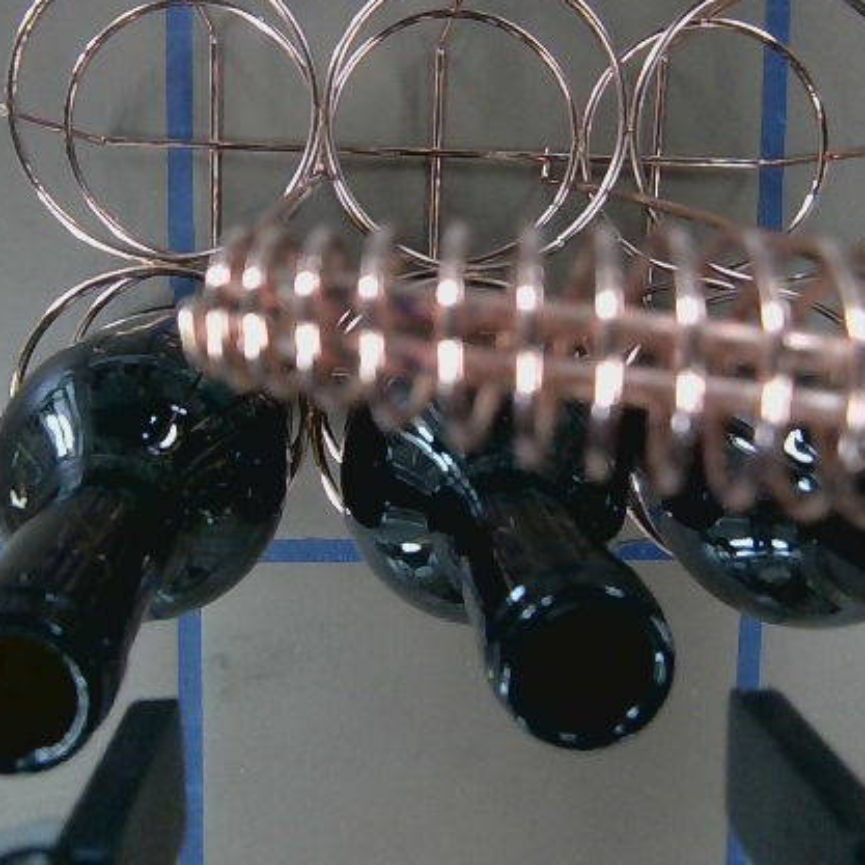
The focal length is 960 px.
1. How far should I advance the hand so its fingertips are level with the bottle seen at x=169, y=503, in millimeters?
44 mm
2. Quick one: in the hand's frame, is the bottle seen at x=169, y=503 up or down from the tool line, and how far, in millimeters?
up: 25 mm
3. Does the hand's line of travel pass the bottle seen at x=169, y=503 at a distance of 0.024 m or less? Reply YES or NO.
NO
